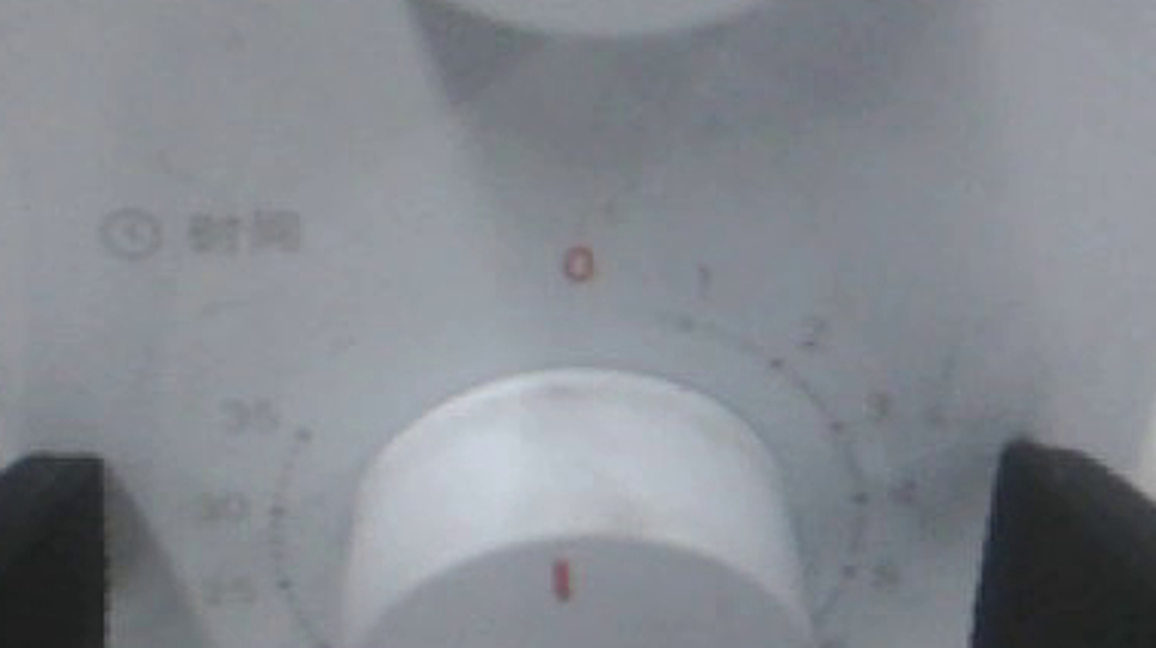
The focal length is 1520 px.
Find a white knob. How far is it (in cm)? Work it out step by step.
Pixel: (576, 622)
Endpoints: (343, 629), (802, 585)
Apparent size = sqrt((802 - 343)^2 + (629 - 585)^2) = 461 px
Physical size ≈ 3.4 cm
Distance from the camera = focal length * physical size / apparent size = 1520 * 3.4 / 461 = 11.2 cm
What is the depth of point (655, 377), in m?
0.119
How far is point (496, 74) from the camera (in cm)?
10.4
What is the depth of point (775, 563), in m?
0.112
